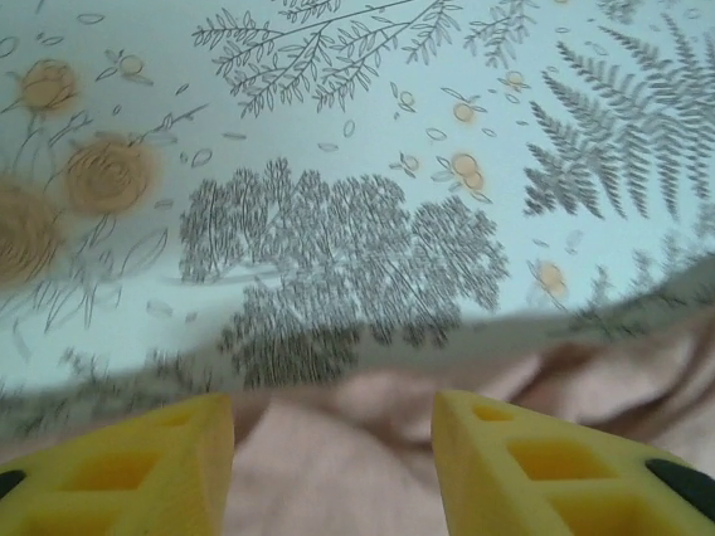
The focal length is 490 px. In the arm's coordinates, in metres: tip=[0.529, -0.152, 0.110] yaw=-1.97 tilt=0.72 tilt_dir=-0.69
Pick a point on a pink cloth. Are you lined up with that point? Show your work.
Pink cloth: at (335, 459)
Spot straight below the gripper: (275, 386)
Offset right in the picture: about 0.017 m
Offset up in the picture: about -0.021 m
Picture right, in the arm's axes = (cos(yaw), sin(yaw)) = (cos(-1.97), sin(-1.97)) = (-0.389, -0.921)
Picture up, in the arm's axes = (-sin(yaw), cos(yaw)) = (0.921, -0.389)
Move = offset right * picture right + offset up * picture up = 0.017 * (-0.389, -0.921) + (-0.021) * (0.921, -0.389) = (-0.026, -0.007) m
Goal = tip + move = (0.529, -0.152) + (-0.026, -0.007) = (0.503, -0.159) m
Distance to move = sqrt((-0.026)^2 + (-0.007)^2) = 0.027 m
Lined up (within 0.02 m)? 0.027 >= 0.02, so no
